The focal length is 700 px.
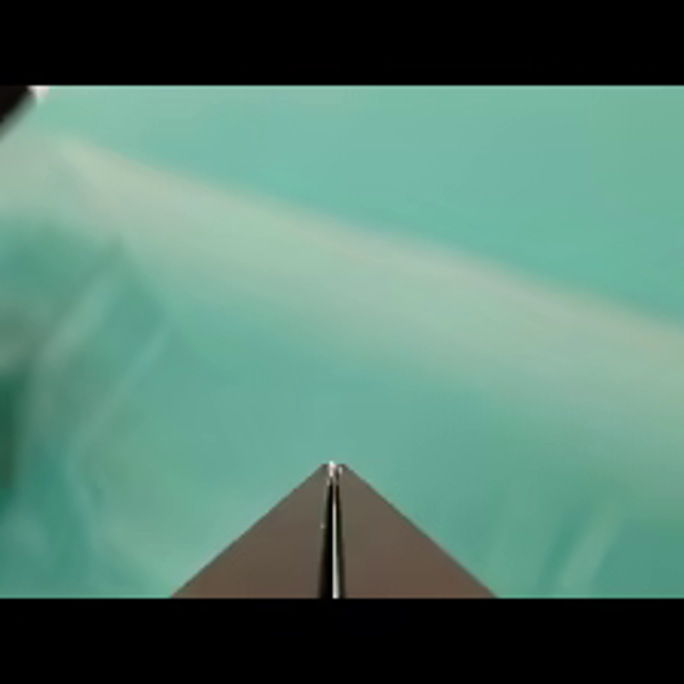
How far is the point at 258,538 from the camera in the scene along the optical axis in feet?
0.405

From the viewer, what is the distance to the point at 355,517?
0.134 meters

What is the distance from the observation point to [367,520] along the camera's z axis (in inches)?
5.15

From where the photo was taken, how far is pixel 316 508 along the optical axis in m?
0.138

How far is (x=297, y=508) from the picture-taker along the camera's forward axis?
0.138 meters

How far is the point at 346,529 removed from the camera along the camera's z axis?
0.137 m

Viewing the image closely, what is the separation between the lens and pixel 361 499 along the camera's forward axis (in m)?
0.143

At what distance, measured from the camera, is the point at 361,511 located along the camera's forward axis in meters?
0.135
